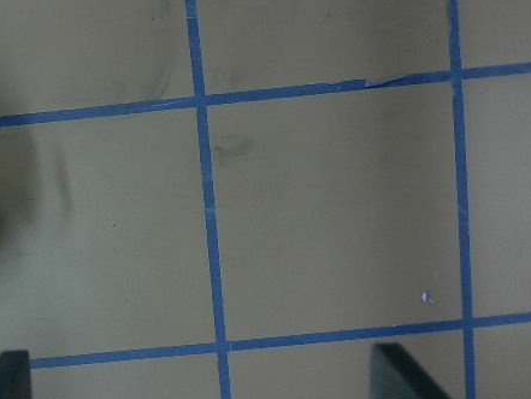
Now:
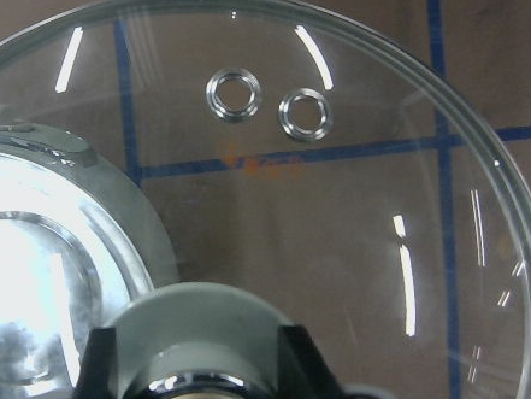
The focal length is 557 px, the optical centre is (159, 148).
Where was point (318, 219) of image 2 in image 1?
[96, 166]
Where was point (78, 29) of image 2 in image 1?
moved
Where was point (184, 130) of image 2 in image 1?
out of view
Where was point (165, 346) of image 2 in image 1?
out of view
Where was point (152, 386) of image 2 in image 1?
out of view
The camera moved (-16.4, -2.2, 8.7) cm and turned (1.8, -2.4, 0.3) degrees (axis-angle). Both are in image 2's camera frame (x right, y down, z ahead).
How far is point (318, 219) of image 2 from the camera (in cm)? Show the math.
In image 1: (96, 166)
Lens distortion: small
With the camera's turn undone = (96, 166) rotated by (-1.8, 2.4, -0.3) degrees = (120, 184)
Shift in x = 120 - 318 = -198 px
Pixels from centre = 120 - 159 = -39 px
Depth = (focal length * move right - pixels from centre * move ahead) / shift = (557 * (-16.4) - (-39) * 8.7) / (-198) = (-9134.8 - (-339.3)) / (-198) = -8795.5 / (-198) = 44.4 cm
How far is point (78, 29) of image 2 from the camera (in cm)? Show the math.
In image 1: it moved, so can't triangulate
Depth by eye ≈ 19.5 cm
